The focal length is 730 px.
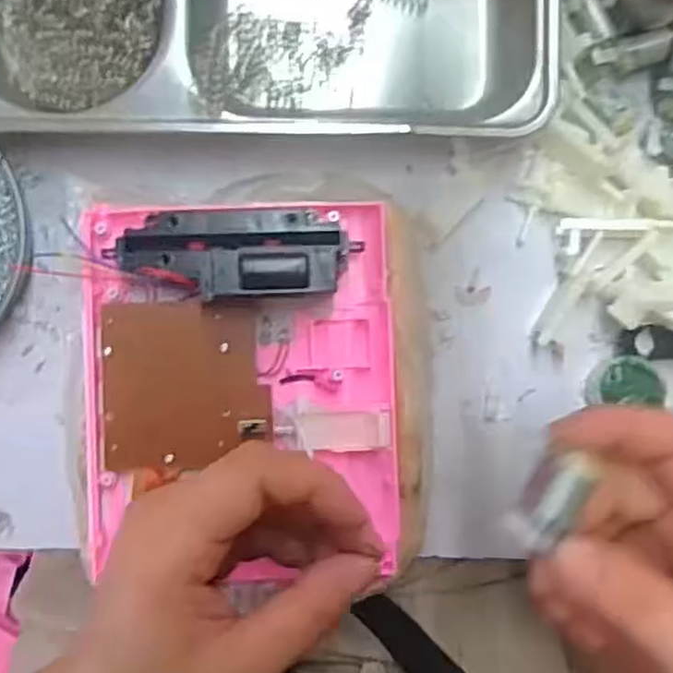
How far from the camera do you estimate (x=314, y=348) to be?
32.6 centimetres

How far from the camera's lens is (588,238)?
13.72 inches

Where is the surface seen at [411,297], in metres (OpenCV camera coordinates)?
(0.033, -0.018, 0.327)

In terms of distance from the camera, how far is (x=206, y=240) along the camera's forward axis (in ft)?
0.992

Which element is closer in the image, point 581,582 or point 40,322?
point 581,582

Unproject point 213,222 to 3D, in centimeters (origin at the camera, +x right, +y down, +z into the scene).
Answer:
(-5.1, -4.8, 30.0)

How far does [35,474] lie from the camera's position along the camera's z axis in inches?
13.76

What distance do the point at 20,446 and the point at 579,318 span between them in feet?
0.926

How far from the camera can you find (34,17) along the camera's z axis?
0.325 meters

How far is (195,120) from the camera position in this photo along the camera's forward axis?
31.4cm

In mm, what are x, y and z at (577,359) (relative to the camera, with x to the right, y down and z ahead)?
(119, 11, 365)

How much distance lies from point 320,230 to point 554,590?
164mm

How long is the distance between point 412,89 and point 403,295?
4.28 inches

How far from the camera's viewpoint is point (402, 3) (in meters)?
0.352

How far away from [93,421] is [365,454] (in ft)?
0.393

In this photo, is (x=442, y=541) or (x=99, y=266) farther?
(x=442, y=541)

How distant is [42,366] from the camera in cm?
34.7

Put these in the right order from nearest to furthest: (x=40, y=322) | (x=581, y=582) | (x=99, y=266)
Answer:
1. (x=581, y=582)
2. (x=99, y=266)
3. (x=40, y=322)

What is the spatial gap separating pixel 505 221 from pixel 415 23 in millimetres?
106

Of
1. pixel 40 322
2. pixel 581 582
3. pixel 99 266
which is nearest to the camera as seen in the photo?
pixel 581 582

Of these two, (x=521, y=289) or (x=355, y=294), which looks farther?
(x=521, y=289)

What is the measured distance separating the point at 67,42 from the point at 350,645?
34.1 centimetres

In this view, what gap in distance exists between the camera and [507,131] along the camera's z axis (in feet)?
1.093
